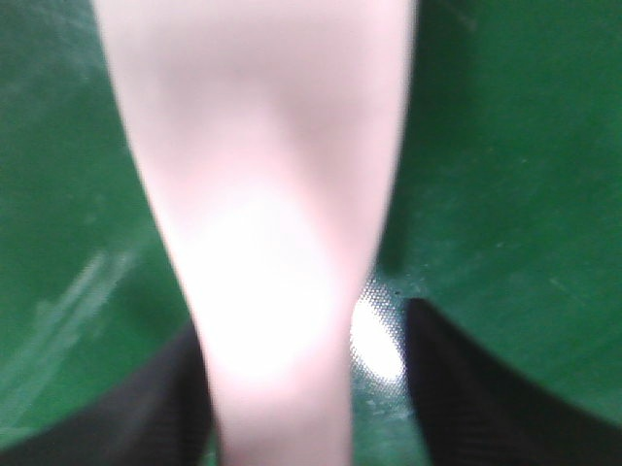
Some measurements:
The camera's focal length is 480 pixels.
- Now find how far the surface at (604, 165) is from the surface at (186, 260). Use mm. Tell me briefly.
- The straight-line distance between the surface at (186, 260) and the surface at (604, 165) is 111 mm.
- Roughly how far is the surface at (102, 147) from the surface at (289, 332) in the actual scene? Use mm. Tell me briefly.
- Measured point to point, the surface at (102, 147) and the surface at (289, 332) are 77 mm apart.
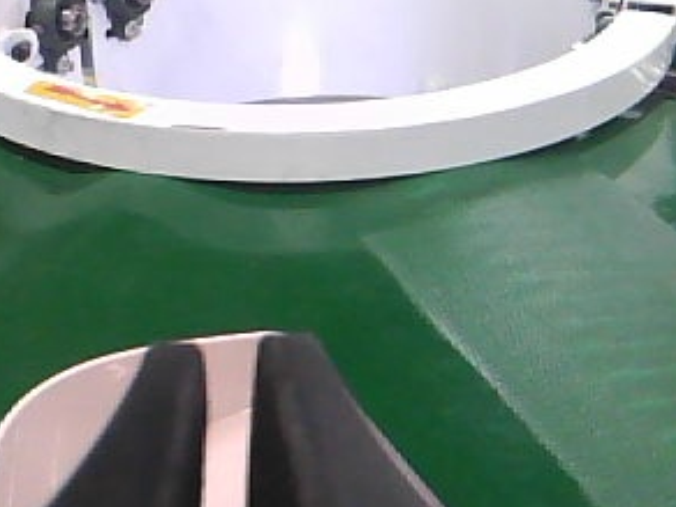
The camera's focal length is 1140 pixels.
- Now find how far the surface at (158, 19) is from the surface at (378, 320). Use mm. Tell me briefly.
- The straight-line distance between the surface at (378, 320) and the surface at (158, 19) is 653 mm.
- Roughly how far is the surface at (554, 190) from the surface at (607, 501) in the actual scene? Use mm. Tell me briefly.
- Measured point to point, the surface at (554, 190) and the surface at (607, 501) are 240 mm apart.
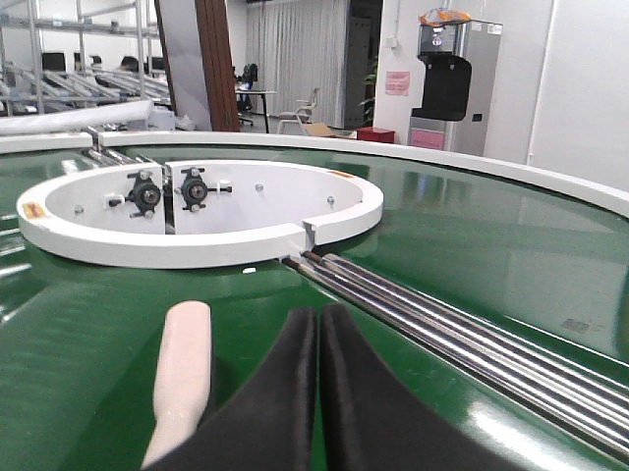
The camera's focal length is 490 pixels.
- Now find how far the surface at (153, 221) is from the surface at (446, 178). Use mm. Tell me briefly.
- The straight-line distance between the surface at (446, 178) and the surface at (153, 221) is 759 mm.
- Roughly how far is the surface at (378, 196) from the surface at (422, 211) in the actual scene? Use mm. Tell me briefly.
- Measured point to point, the surface at (378, 196) and the surface at (422, 211) are 132 mm apart.
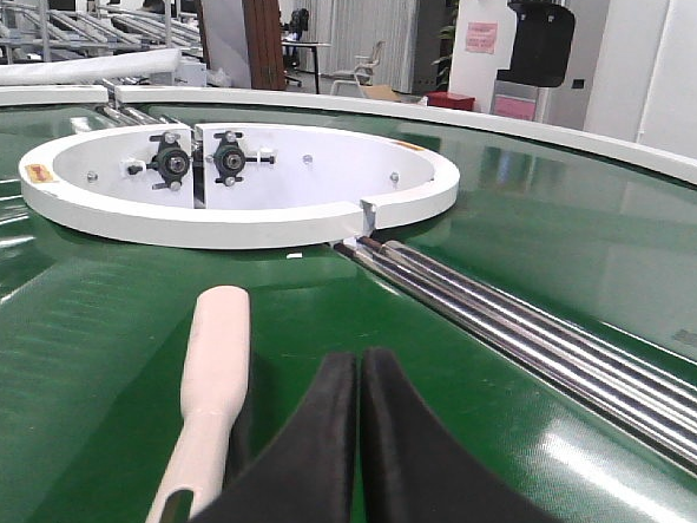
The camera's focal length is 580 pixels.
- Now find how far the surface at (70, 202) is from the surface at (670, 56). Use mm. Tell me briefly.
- The straight-line distance between the surface at (670, 56) and the surface at (70, 202) is 3317 mm.
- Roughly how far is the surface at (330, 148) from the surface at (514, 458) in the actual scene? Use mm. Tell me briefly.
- Measured point to point, the surface at (330, 148) and the surface at (514, 458) are 856 mm apart.
